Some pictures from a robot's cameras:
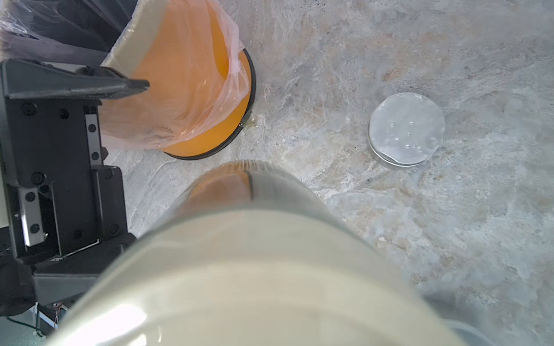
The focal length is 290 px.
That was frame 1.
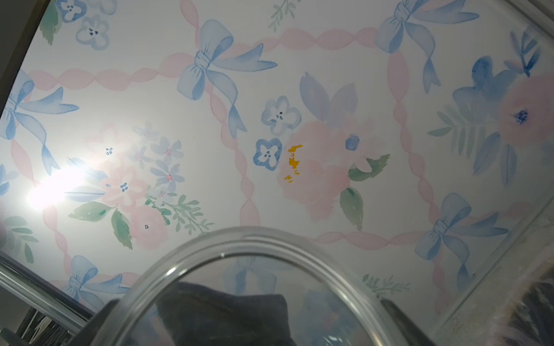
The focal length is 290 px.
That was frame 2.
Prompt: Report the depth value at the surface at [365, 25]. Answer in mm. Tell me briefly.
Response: Somewhere near 544 millimetres.

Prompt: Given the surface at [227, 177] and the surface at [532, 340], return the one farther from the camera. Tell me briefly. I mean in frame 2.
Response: The surface at [227, 177] is the more distant one.

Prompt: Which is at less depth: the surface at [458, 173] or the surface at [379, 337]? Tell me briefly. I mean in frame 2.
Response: Going with the surface at [379, 337].

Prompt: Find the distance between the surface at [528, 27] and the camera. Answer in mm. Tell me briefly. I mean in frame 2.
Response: Its depth is about 558 millimetres.

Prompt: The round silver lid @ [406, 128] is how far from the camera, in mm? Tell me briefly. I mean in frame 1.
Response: Roughly 361 millimetres from the viewpoint.

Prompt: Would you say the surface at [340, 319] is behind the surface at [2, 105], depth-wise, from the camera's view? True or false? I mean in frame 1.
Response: false

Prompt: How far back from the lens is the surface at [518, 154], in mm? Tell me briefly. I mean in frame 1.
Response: Its depth is about 387 millimetres.

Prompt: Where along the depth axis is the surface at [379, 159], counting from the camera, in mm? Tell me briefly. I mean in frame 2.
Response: Around 600 millimetres.

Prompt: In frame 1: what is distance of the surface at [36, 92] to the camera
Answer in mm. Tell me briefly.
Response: Looks like 149 millimetres.

